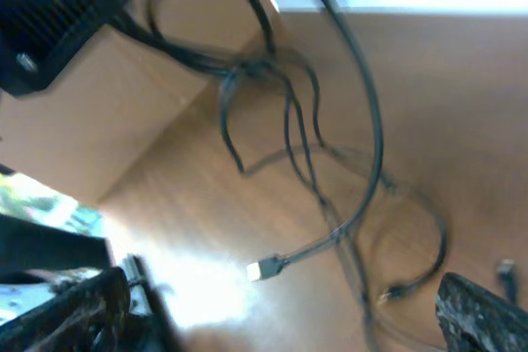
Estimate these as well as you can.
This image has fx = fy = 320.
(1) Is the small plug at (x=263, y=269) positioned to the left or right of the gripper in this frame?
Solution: left
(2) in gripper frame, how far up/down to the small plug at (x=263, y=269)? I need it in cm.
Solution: down: 25.5
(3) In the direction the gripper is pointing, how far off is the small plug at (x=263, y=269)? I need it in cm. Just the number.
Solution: 30.1
